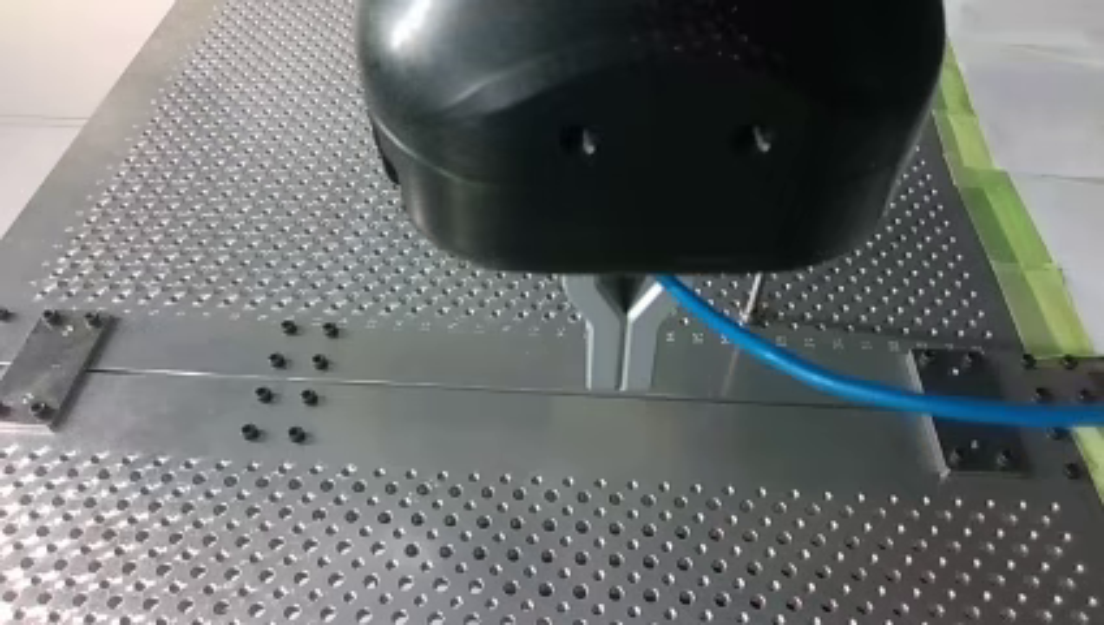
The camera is 43.8 cm above the tabletop.
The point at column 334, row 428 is 0.0 cm above the tabletop.
